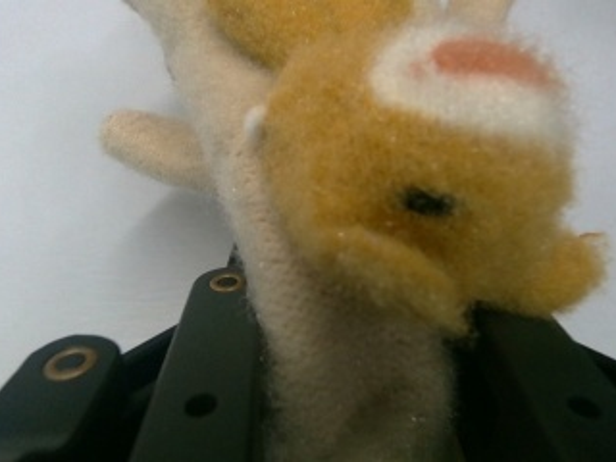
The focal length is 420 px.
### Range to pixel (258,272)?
7.0 cm

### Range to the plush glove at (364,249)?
6.1 cm

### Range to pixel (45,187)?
15.1 cm

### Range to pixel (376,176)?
6.1 cm

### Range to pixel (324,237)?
6.3 cm

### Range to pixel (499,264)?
6.6 cm

